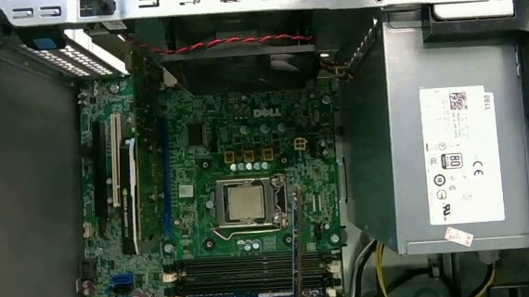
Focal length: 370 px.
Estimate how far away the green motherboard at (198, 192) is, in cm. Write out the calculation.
Physical size ≈ 24.2 cm
Opposite edges: (83, 194), (337, 190)
Apparent size = √((337 − 83)² + (194 − 190)²) = 254 px
Distance = focal length × physical size / apparent size = 370 × 24.2 / 254 = 35.3 cm
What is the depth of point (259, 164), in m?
0.344
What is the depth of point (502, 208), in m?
0.206
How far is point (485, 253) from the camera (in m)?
0.275
